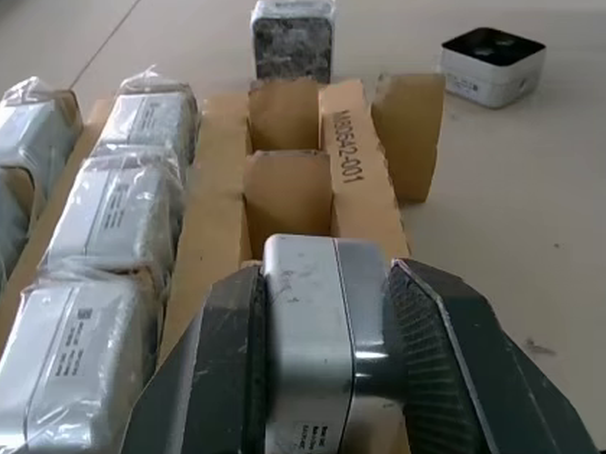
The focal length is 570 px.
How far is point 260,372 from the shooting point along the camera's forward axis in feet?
0.23

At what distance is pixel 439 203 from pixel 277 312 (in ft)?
0.48

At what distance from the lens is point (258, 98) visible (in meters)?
0.20

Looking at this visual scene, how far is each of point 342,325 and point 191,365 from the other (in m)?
0.03

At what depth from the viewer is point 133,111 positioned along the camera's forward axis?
0.18 meters

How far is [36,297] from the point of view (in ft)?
0.37

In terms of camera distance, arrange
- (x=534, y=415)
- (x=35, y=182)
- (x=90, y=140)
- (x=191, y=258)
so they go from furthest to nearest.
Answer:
(x=90, y=140) > (x=35, y=182) > (x=191, y=258) > (x=534, y=415)

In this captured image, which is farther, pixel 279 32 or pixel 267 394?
pixel 279 32

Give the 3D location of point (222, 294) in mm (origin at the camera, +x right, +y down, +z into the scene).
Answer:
(-12, 10, 85)

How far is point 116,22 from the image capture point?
38.7 centimetres

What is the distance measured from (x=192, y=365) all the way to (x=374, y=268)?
42 millimetres

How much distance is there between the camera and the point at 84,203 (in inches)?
5.49

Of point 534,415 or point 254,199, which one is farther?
point 254,199

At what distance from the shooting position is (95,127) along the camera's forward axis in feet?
0.67

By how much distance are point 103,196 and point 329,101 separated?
9.9 cm

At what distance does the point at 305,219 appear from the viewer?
16.7 centimetres

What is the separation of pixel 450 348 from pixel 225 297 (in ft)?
0.11

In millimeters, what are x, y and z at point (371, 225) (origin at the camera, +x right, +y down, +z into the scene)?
(18, 0, 150)

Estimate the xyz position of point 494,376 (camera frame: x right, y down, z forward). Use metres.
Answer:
(0.022, 0.017, 0.065)

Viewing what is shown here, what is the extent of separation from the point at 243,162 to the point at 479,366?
12.5 centimetres

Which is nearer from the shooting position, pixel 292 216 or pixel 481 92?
pixel 292 216

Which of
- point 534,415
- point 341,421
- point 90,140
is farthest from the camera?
point 90,140

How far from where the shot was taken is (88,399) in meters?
0.09
